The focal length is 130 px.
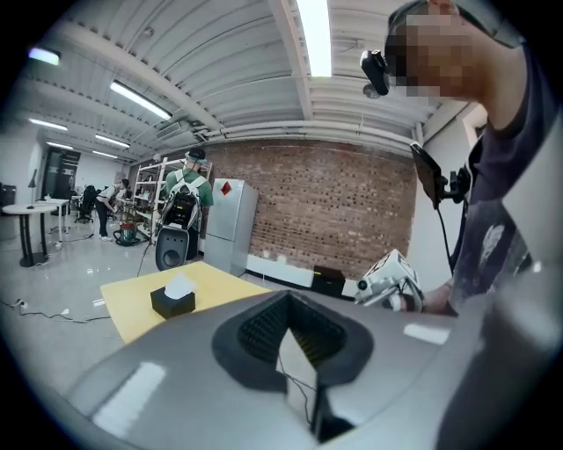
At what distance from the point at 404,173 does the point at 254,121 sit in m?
2.824

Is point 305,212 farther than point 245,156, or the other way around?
point 245,156

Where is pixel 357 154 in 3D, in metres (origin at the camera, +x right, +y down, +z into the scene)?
(1.162, -1.133, 1.828)

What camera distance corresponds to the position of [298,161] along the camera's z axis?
2.066 m

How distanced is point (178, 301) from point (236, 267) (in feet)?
5.537

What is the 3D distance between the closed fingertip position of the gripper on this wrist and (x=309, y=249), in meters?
1.985

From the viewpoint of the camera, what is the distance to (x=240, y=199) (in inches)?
66.94

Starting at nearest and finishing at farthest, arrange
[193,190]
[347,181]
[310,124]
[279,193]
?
[193,190] < [310,124] < [347,181] < [279,193]

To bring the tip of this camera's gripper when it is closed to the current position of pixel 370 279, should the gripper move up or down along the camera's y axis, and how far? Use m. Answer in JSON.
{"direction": "down", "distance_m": 0.037}

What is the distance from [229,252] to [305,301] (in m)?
1.844

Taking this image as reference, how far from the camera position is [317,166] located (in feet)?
6.535

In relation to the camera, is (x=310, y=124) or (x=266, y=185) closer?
(x=310, y=124)

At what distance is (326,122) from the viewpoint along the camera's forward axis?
1517 mm

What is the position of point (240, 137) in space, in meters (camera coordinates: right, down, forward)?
(-0.826, -1.627, 2.143)

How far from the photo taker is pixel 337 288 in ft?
4.926

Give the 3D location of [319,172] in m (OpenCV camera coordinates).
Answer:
(0.548, -0.824, 1.982)

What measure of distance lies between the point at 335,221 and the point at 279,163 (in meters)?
1.341

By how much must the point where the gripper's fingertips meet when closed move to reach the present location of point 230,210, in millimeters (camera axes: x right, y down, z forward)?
(-739, -246, 1602)

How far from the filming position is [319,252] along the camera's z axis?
199.0 cm

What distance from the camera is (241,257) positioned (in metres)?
2.018

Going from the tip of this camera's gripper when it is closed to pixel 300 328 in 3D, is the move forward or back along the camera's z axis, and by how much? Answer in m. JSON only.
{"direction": "back", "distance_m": 0.027}

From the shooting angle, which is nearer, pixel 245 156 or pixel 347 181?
pixel 347 181

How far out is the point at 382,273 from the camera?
0.171 m

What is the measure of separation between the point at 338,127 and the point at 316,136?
43.2cm

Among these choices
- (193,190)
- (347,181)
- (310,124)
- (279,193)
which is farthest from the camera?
(279,193)

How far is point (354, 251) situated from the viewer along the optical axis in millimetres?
1859

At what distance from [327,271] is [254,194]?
1.601 metres
